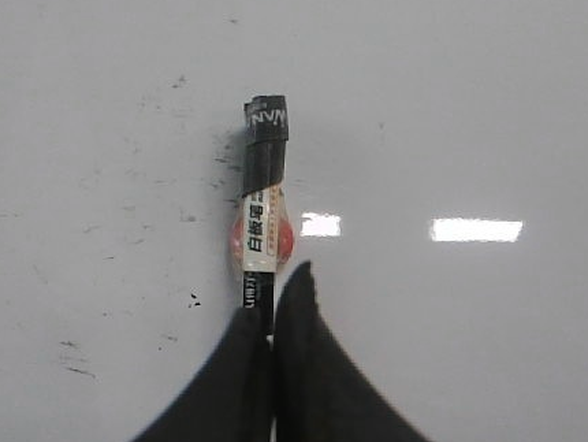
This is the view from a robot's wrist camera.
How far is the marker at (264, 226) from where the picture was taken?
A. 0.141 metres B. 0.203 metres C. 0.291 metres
C
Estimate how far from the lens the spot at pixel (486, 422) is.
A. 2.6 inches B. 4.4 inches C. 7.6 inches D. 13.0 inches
D
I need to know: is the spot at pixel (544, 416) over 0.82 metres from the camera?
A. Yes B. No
B
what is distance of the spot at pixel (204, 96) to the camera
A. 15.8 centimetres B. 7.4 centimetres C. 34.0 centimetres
C
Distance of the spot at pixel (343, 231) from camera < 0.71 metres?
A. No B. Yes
B
